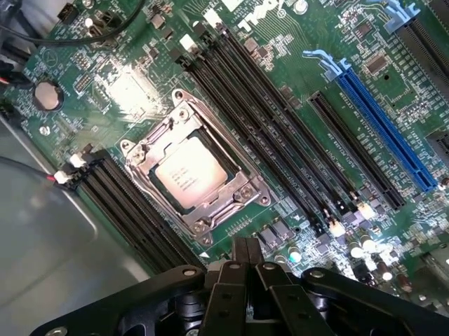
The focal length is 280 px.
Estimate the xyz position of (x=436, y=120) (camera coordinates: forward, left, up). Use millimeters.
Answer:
(166, -129, 31)

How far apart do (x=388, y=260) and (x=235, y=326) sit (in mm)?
167

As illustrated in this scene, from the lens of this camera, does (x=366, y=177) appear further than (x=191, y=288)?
Yes

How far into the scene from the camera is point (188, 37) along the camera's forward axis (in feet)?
0.535

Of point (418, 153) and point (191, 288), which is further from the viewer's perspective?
point (418, 153)

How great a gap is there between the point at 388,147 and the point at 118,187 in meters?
0.192

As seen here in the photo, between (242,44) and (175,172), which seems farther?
(175,172)

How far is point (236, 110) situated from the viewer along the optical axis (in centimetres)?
18.4

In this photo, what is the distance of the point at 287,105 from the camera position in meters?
0.174

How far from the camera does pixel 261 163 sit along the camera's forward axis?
0.625 feet

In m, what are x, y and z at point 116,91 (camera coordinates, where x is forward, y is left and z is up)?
(0.199, 0.078, 0.058)

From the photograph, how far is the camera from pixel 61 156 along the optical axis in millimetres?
221

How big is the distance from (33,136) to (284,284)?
0.744ft

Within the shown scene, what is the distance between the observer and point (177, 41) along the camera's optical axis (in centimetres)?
18.3

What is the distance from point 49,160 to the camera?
0.224 m

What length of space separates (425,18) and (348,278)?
154 mm

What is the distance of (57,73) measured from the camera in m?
0.204
